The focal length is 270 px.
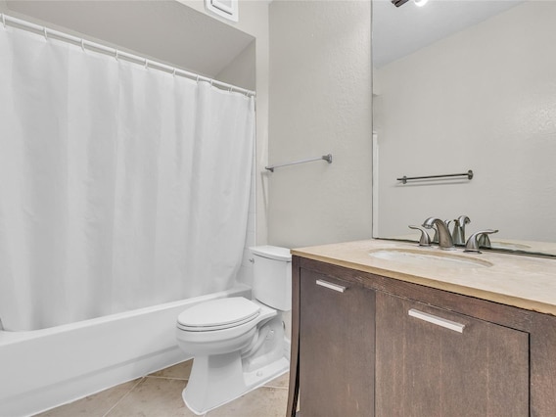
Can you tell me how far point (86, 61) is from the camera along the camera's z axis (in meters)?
1.47

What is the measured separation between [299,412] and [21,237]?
1516 millimetres

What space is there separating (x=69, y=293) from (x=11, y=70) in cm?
112

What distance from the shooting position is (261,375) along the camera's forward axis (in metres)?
1.53

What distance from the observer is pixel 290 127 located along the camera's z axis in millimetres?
1858

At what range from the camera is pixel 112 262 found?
1572mm

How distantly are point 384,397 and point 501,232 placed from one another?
706 mm

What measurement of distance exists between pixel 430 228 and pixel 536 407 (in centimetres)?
66

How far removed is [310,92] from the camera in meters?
1.68

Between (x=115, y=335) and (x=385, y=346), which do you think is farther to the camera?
(x=115, y=335)

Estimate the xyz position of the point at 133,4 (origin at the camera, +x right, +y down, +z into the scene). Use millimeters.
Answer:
(-900, -1278, 1708)

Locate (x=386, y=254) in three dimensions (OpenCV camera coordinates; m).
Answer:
(0.45, 0.19, 1.07)

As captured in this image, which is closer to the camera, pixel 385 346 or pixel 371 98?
pixel 385 346

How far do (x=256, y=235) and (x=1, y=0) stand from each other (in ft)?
6.82

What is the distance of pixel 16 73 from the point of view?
4.38ft

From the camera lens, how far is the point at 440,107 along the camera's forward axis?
109cm

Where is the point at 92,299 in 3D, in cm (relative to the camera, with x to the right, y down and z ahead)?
(-103, 50, 153)

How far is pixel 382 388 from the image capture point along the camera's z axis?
696 millimetres

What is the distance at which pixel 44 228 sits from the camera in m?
1.41

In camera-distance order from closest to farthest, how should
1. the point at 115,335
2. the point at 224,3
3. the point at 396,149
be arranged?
the point at 396,149 → the point at 115,335 → the point at 224,3

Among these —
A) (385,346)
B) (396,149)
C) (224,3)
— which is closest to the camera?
(385,346)

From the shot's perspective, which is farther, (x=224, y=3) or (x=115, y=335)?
(x=224, y=3)

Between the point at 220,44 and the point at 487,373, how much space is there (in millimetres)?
2402
